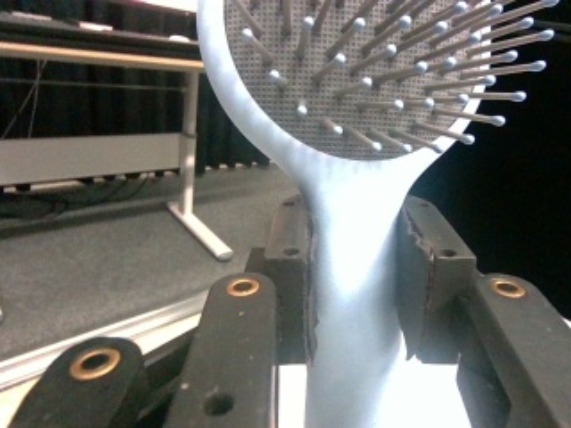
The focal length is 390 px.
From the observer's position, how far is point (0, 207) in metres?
1.64

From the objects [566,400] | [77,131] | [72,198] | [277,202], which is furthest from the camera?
[277,202]

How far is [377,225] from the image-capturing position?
8.0cm

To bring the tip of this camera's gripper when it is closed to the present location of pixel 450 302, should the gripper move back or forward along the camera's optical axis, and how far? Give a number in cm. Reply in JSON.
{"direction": "back", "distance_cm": 4.2}

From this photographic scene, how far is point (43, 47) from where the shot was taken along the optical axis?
0.76 metres

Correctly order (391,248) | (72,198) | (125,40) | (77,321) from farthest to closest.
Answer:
(72,198) → (77,321) → (125,40) → (391,248)

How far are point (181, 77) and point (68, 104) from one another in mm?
441

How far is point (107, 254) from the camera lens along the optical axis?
147.1 centimetres

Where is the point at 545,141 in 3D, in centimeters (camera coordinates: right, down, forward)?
(57.1, -15.9, 80.5)

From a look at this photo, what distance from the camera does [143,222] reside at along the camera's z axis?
1.71 meters

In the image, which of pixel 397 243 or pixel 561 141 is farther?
pixel 561 141

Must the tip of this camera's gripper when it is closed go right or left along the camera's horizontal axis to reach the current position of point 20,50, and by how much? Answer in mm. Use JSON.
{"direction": "left", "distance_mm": 500}

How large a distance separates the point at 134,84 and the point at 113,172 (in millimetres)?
366

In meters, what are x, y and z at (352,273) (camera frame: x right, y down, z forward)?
(0.015, 0.013, 0.083)

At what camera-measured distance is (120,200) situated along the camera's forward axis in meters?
1.85

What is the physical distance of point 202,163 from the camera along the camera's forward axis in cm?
221.3

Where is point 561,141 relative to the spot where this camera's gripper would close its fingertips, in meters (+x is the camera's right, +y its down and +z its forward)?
(0.572, -0.163, 0.668)

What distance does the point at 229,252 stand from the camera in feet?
5.01

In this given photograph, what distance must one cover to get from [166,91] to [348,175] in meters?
1.78

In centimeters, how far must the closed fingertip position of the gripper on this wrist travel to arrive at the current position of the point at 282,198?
202.1

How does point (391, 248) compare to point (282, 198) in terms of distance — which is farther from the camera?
point (282, 198)

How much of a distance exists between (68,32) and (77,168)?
79.3 cm

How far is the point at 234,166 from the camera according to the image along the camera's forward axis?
2.39 m

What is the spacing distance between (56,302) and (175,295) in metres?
0.34

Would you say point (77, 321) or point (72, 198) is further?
point (72, 198)

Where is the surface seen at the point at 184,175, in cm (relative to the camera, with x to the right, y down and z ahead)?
(-41.9, -16.2, 167.1)

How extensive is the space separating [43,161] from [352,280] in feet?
5.14
